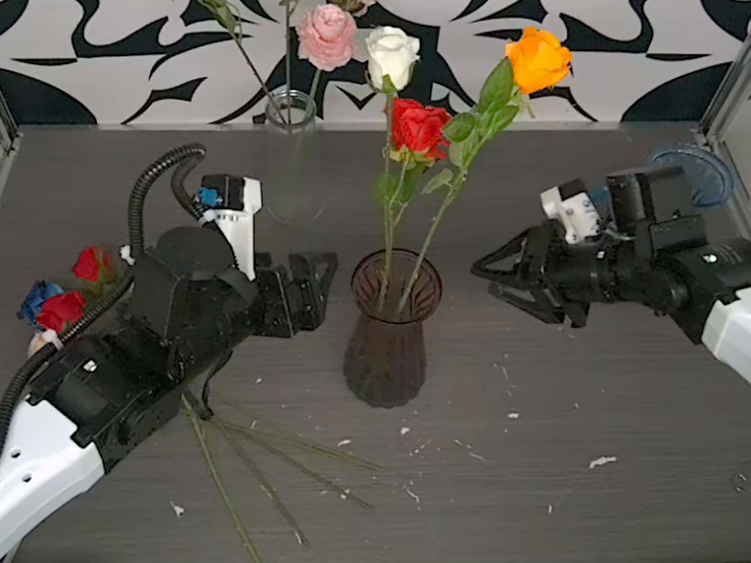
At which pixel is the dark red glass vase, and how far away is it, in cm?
(385, 361), 94.6 cm
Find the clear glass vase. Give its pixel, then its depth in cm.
(294, 181), 106.2 cm
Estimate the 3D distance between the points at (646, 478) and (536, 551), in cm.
16.7
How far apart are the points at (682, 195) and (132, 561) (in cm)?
67.8
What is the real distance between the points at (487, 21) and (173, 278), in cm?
79.3
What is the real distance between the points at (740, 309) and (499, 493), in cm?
42.4
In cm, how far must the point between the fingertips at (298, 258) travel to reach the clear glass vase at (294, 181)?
33.3
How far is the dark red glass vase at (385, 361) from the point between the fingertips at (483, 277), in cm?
21.1
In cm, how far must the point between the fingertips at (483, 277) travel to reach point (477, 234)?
4.6
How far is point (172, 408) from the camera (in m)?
0.553
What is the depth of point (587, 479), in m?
0.880
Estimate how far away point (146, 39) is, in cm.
116.9
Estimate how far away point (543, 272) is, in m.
0.693
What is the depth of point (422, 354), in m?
0.946
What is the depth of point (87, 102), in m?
1.249
